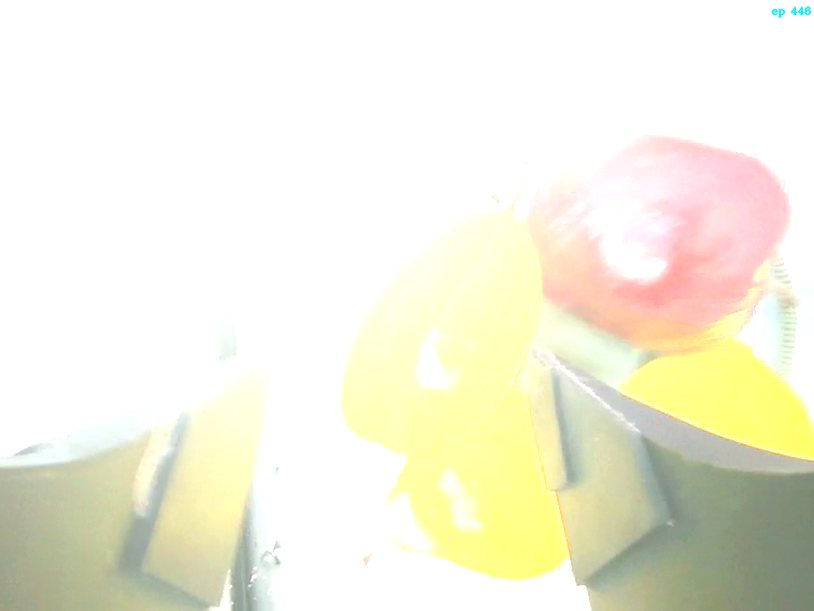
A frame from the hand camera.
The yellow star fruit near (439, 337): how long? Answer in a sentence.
I'd say 9 cm.
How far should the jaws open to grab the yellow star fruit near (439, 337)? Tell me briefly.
About 6 cm across.
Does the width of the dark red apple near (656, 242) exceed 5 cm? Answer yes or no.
Yes.
